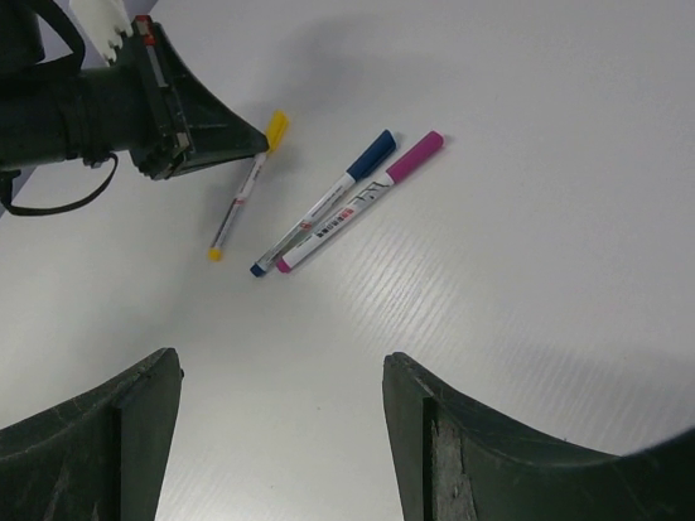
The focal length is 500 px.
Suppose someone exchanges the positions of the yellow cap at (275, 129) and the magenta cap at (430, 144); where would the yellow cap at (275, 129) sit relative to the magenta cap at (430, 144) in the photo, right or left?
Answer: right
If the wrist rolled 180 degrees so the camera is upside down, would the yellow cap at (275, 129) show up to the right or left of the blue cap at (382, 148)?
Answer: right
